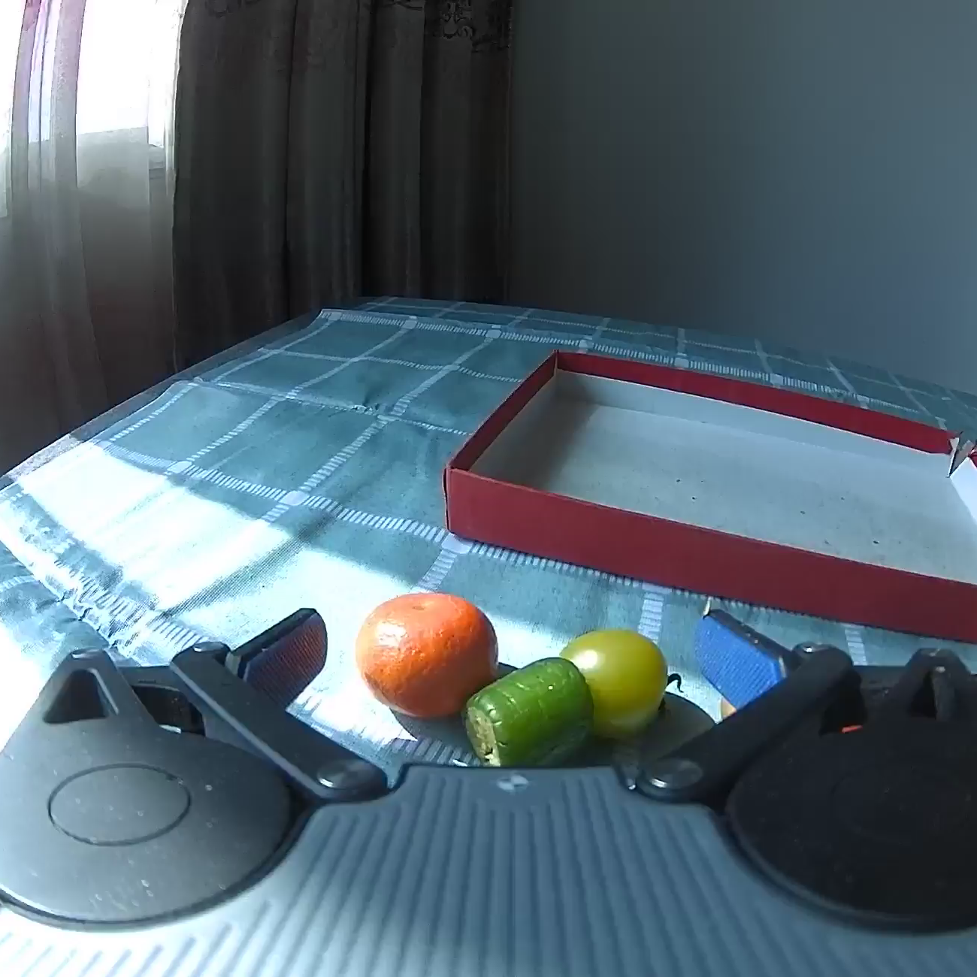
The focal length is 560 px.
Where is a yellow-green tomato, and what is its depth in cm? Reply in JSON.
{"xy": [624, 669], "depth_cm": 15.3}
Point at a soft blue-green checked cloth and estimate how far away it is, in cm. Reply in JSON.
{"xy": [277, 479], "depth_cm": 28.1}
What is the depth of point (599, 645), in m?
0.160
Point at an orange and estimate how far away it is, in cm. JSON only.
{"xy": [423, 649], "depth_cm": 15.2}
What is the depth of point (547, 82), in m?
1.052
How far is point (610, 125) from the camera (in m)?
1.042
